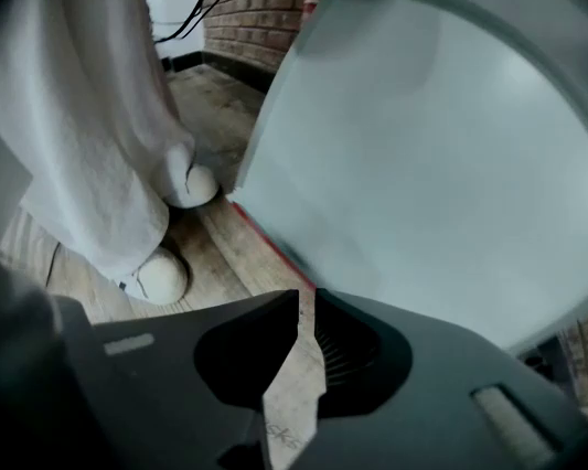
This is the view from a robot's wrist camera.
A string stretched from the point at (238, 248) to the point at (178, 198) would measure 16 cm.
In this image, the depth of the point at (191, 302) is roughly 26 cm.
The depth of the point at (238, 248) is 30 cm.
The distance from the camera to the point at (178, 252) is 29 cm.
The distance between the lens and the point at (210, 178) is 30 cm.
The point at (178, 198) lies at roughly 28 cm from the camera.
